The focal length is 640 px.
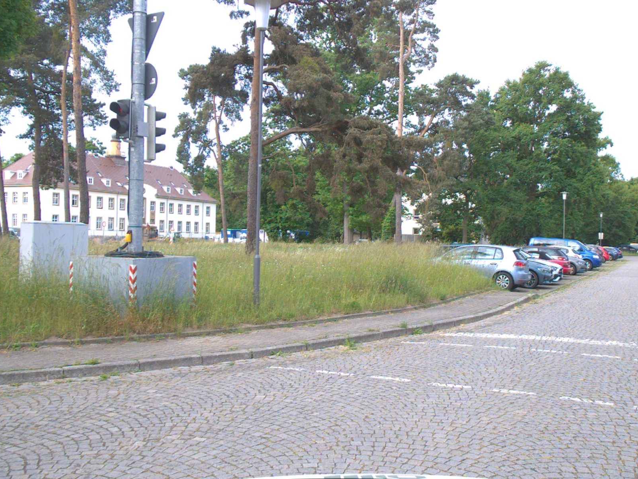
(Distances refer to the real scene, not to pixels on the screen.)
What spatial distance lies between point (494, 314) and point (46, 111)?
177ft

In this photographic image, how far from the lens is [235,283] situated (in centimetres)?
1187

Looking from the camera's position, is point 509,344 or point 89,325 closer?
point 89,325

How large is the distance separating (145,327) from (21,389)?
259 centimetres

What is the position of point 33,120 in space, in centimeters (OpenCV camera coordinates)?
(-2275, -903, 5212)

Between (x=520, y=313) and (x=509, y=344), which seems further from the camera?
(x=520, y=313)

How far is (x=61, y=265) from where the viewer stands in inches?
466

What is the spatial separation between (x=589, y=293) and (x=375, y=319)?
11365 mm

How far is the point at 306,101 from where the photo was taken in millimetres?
22567

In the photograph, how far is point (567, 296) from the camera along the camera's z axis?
63.6ft

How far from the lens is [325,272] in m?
13.2

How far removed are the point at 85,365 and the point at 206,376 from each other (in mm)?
1481

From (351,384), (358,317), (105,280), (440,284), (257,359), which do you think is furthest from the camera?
(440,284)

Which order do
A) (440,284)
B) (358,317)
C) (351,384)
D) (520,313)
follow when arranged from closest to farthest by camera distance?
(351,384) < (358,317) < (520,313) < (440,284)

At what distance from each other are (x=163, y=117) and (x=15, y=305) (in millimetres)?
3678

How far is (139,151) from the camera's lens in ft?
34.5

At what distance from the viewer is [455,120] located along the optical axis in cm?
6940

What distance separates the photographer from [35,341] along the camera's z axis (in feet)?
28.4

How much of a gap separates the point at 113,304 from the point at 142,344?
732 millimetres

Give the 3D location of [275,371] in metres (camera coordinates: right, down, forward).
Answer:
(-0.53, 1.52, 7.86)

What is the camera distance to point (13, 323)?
8918 mm

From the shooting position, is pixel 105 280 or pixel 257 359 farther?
pixel 105 280

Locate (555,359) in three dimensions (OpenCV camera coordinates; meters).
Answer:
(3.17, 1.53, 8.52)
